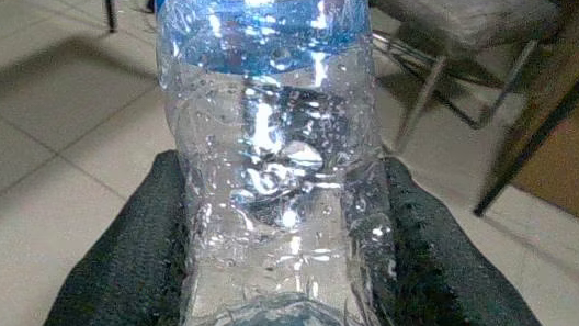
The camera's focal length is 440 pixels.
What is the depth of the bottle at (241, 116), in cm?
8.9
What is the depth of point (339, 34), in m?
0.086
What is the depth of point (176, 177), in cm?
8.9
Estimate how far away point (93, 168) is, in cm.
106.1
